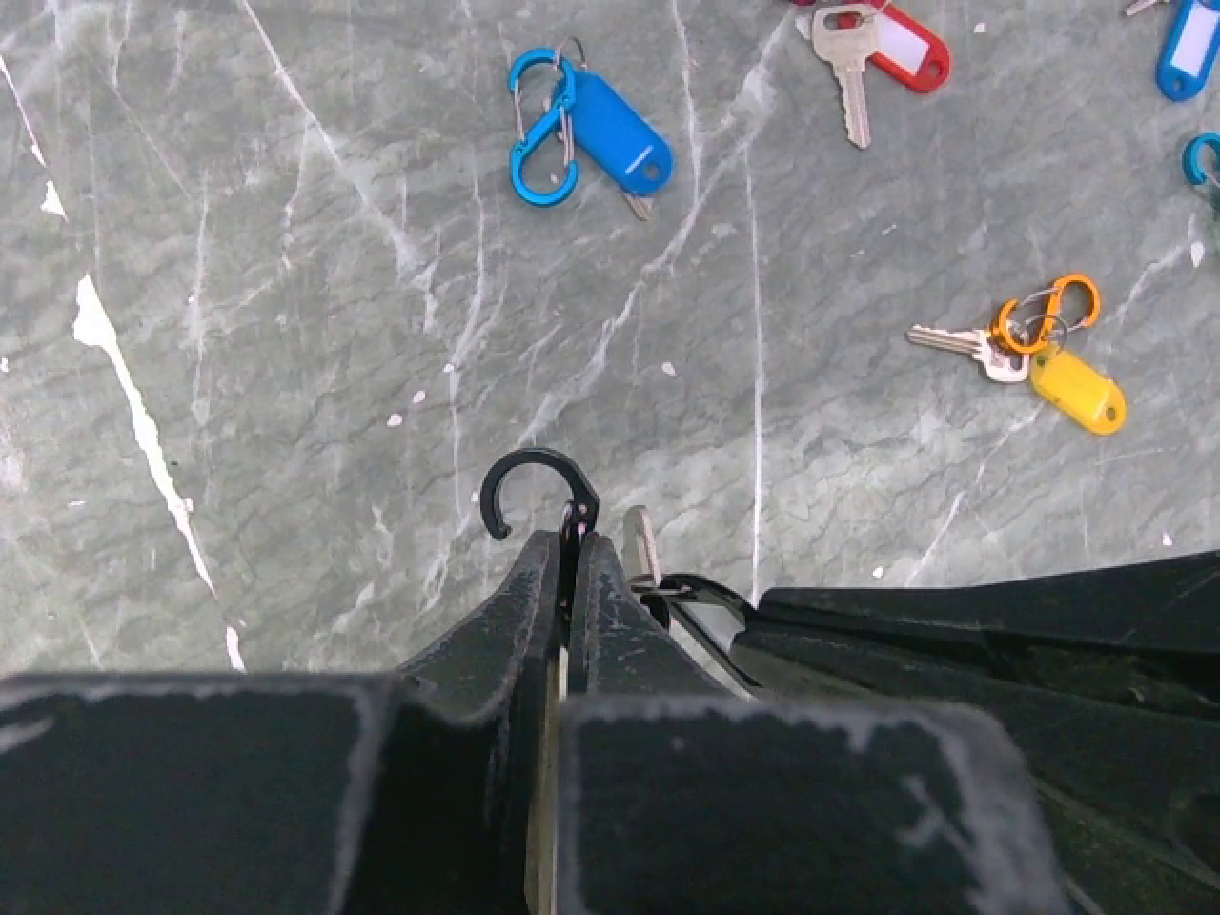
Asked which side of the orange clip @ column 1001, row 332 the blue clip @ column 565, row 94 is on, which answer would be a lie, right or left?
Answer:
right
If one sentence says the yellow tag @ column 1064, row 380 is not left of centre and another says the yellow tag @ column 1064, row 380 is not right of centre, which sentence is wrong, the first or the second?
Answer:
the second
